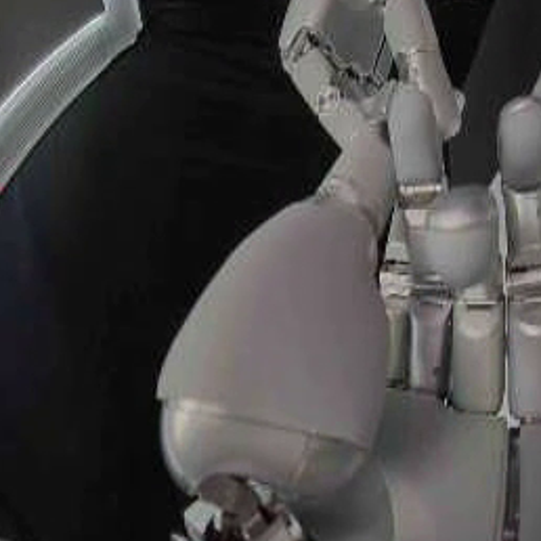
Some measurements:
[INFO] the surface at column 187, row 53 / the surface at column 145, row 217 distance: 73.3 centimetres
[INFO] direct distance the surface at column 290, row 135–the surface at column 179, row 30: 82.6 centimetres
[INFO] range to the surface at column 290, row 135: 106.6 centimetres
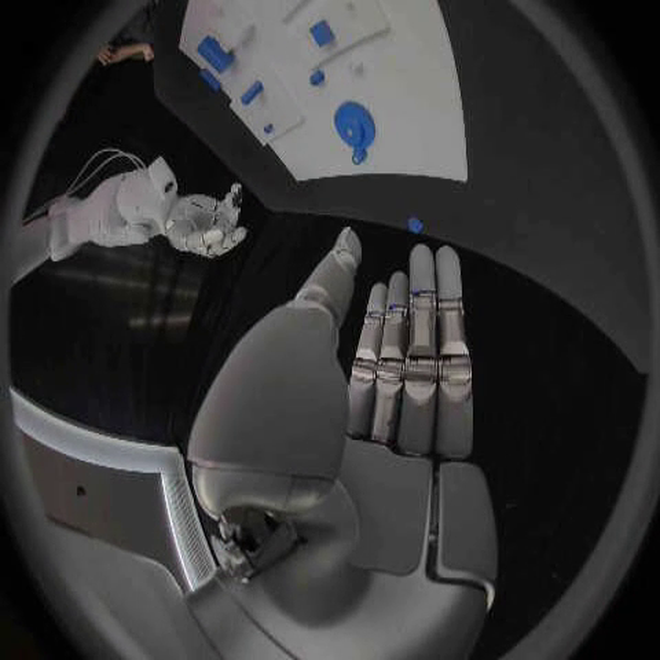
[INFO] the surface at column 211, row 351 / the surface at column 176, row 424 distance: 58.5 centimetres
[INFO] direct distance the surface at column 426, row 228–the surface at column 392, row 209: 7.3 centimetres
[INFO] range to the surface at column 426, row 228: 31.1 centimetres
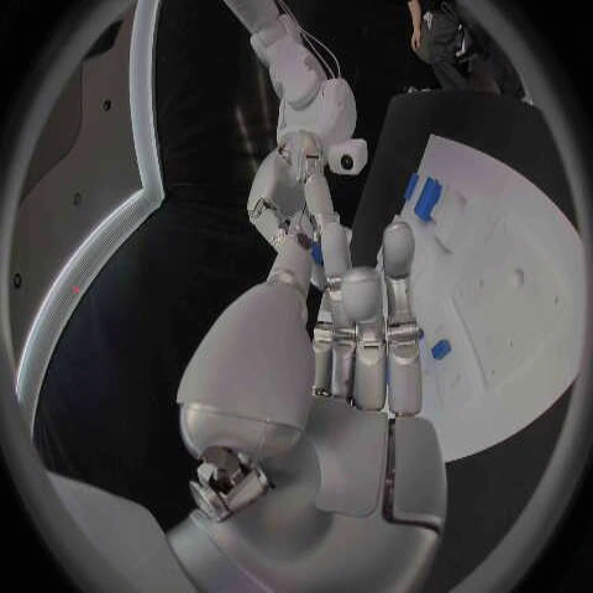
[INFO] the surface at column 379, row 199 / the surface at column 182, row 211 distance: 143.4 centimetres
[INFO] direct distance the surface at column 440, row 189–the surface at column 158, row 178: 178.7 centimetres
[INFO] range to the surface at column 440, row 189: 19.0 centimetres
